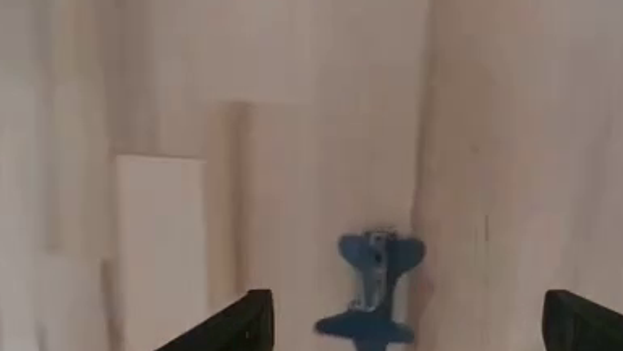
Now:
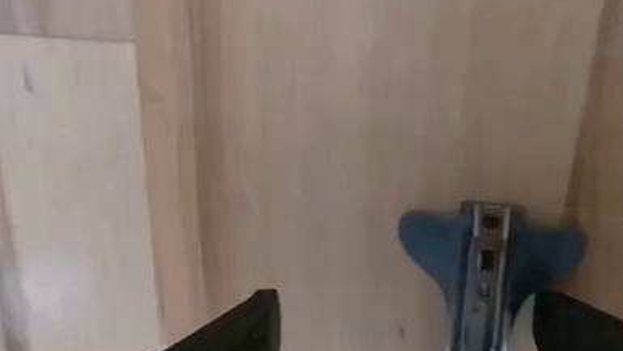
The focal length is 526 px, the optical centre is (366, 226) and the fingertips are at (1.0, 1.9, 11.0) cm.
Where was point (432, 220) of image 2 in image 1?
[353, 238]
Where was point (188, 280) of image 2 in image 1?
[225, 285]
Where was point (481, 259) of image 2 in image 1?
[375, 258]
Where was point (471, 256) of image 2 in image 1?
[370, 256]
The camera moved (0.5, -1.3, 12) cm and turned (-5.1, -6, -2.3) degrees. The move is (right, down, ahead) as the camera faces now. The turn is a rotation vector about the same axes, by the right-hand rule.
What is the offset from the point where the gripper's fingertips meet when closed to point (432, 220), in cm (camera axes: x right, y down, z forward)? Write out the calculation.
Same point in image 1: (353, 238)
Lens distortion: small
Corrected for the turn = (353, 238) rotated by (5.1, 6, 2.3) degrees = (409, 192)
Shift in y = 192 − 220 = -28 px
Pixels from centre = 192 − 226 = -34 px
Depth = (focal length × move down − pixels from centre × move ahead) ÷ shift = (526 × (-1.3) − (-34) × 12) ÷ (-28) = (-683.8 − (-408)) ÷ (-28) = -275.8 ÷ (-28) = 9.8 cm
Right of the camera = (x − centre x) × depth ÷ focal length = (432 − 366) × 9.8 ÷ 526 = 1.2 cm
Down from the camera = (y − centre y) × depth ÷ focal length = (220 − 226) × 9.8 ÷ 526 = -0.1 cm
Offset = (right, down, depth) − fingertips = (1.2, -0.1, 9.8) − (1.0, 1.9, 11.0) = (0.2, -2.0, -1.2) cm
Between the fingers? no
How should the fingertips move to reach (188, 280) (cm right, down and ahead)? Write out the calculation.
Same point in image 1: (225, 285)
Lens distortion: small
Corrected for the turn = (225, 285) rotated by (5.1, 6, 2.3) degrees = (282, 233)
Shift in x = 282 − 188 = 94 px
Pixels from centre = 282 − 366 = -84 px
Depth = (focal length × move right − pixels from centre × move ahead) ÷ shift = (526 × 0.5 − (-84) × 12) ÷ 94 = (263 − (-1008)) ÷ 94 = 1271 ÷ 94 = 13.5 cm
Right of the camera = (x − centre x) × depth ÷ focal length = (188 − 366) × 13.5 ÷ 526 = -4.6 cm
Down from the camera = (y − centre y) × depth ÷ focal length = (280 − 226) × 13.5 ÷ 526 = 1.4 cm
Offset = (right, down, depth) − fingertips = (-4.6, 1.4, 13.5) − (1.0, 1.9, 11.0) = (-5.6, -0.5, 2.5) cm
Between the fingers? no
